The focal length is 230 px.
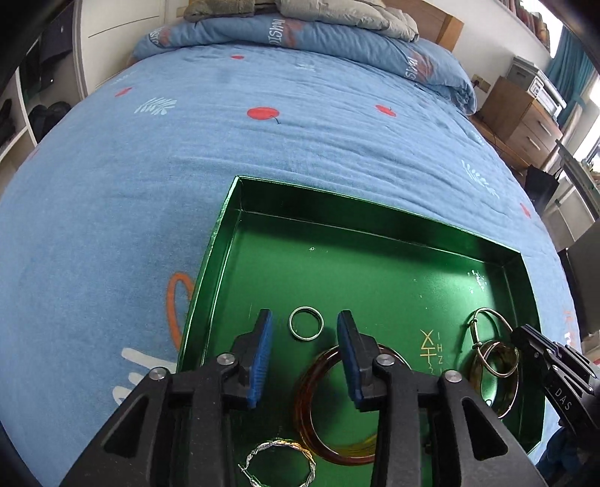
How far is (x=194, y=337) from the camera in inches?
3.87

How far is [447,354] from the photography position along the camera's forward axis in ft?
0.459

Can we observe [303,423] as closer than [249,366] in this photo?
No

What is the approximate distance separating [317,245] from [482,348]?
16.5cm

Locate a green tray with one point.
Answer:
(375, 221)

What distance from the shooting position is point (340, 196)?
0.152 metres

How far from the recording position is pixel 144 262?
5.25 inches

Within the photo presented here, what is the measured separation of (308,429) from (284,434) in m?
0.017

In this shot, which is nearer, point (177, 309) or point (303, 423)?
point (303, 423)

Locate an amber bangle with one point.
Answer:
(308, 412)

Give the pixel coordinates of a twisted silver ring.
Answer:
[276, 442]

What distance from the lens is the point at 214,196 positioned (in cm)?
17.3

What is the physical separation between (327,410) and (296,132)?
27.2 cm

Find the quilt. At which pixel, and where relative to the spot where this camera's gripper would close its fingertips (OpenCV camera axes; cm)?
[187,149], offset (-12.2, -14.4, 6.8)

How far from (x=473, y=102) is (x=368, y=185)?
109.2cm

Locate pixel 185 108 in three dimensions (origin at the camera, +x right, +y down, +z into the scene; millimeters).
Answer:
(-169, -208, 247)

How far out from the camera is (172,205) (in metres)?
0.161

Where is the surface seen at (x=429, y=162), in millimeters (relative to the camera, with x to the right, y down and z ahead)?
(185, -137, 287)

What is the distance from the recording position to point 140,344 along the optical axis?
10.7cm

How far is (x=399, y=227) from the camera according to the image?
17.0 centimetres

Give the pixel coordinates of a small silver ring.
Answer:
(290,323)

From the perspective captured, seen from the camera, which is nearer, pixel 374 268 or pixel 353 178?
pixel 374 268

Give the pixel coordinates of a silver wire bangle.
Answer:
[487, 309]
